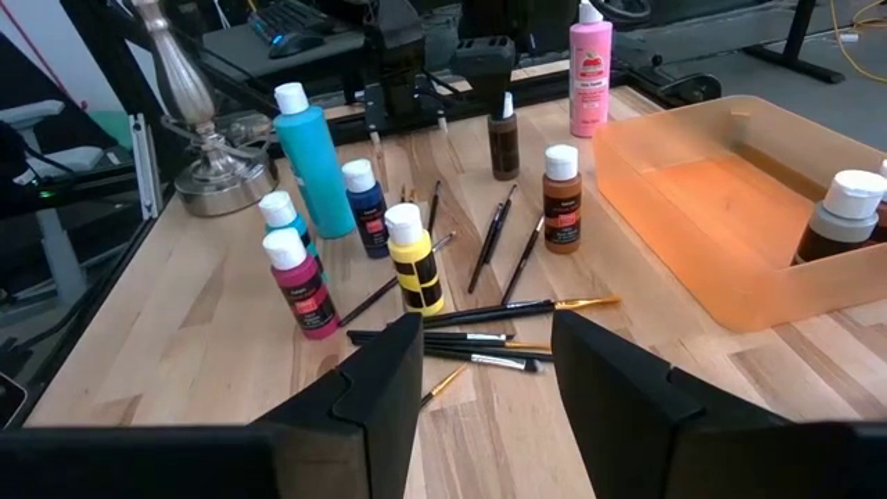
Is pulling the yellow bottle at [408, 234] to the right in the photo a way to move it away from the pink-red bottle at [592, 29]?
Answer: no
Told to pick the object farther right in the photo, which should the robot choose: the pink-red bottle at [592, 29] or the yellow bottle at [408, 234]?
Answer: the pink-red bottle
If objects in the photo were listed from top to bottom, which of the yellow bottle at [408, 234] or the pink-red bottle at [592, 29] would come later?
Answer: the yellow bottle
